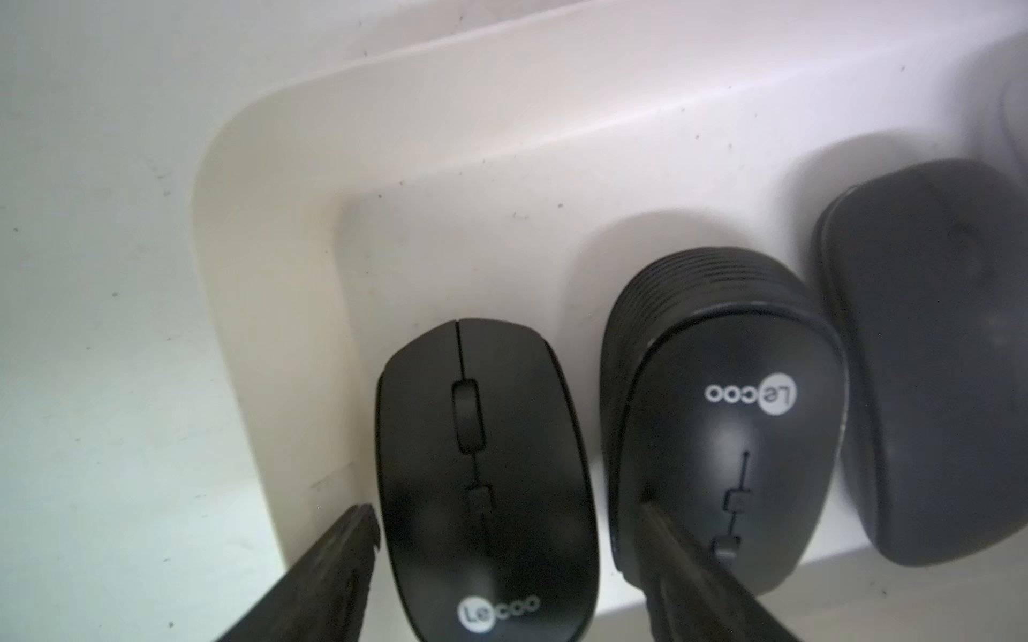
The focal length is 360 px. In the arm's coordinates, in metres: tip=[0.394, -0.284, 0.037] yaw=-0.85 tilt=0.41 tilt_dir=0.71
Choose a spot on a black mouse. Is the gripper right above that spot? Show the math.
Black mouse: at (483, 471)
Going straight down, the gripper lands at: (508, 520)
Gap right in the image ≈ -0.006 m
Gap up in the image ≈ 0.016 m
Image right, in the arm's axes = (cos(yaw), sin(yaw)) = (cos(-0.85), sin(-0.85)) = (0.660, -0.751)
Image up, in the arm's axes = (-sin(yaw), cos(yaw)) = (0.751, 0.660)
Move = gap right × image right + gap up × image up = -0.006 × (0.660, -0.751) + 0.016 × (0.751, 0.660) = (0.008, 0.015) m
New position = tip + move = (0.394, -0.284) + (0.008, 0.015) = (0.402, -0.269) m
Length of the move = √(0.008² + 0.015²) = 0.017 m
Lined up (within 0.02 m)? 0.017 < 0.02, so yes
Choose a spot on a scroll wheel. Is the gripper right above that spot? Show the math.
Scroll wheel: at (466, 389)
Going straight down, the gripper lands at: (508, 520)
Gap right in the image ≈ -0.011 m
Gap up in the image ≈ 0.033 m
Image right, in the arm's axes = (cos(yaw), sin(yaw)) = (cos(-0.85), sin(-0.85)) = (0.660, -0.751)
Image up, in the arm's axes = (-sin(yaw), cos(yaw)) = (0.751, 0.660)
Move = gap right × image right + gap up × image up = -0.011 × (0.660, -0.751) + 0.033 × (0.751, 0.660) = (0.018, 0.030) m
New position = tip + move = (0.394, -0.284) + (0.018, 0.030) = (0.412, -0.254) m
Length of the move = √(0.018² + 0.030²) = 0.035 m
Lined up (within 0.02 m)? 0.035 ≥ 0.02, so no
